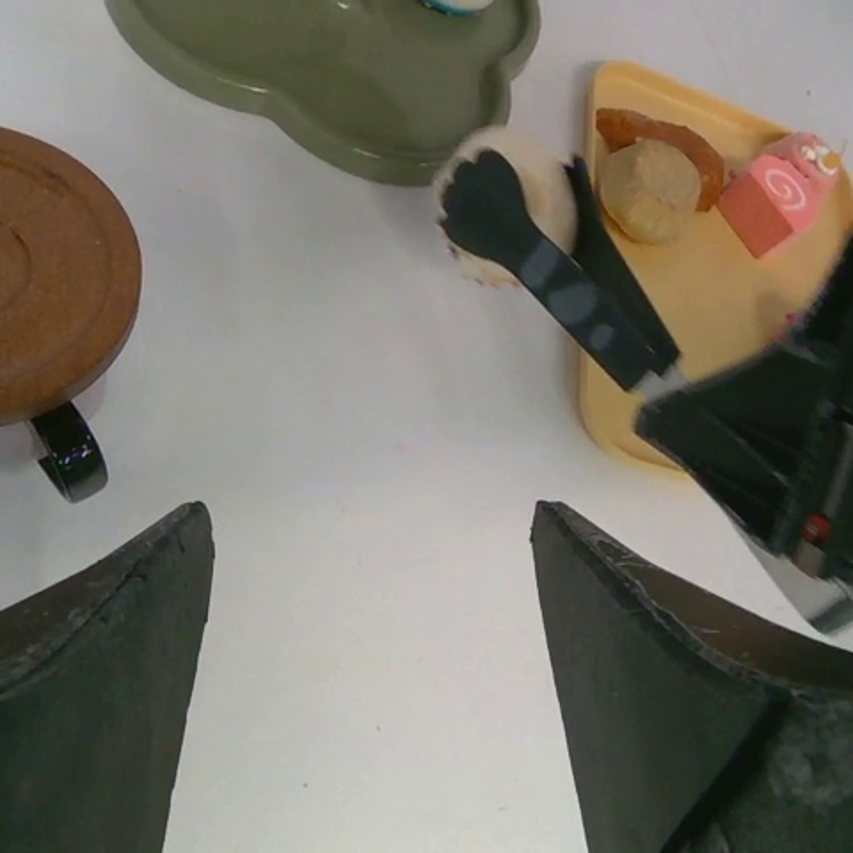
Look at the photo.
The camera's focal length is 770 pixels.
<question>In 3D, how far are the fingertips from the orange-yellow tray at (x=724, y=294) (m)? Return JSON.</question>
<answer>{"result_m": 0.423}</answer>
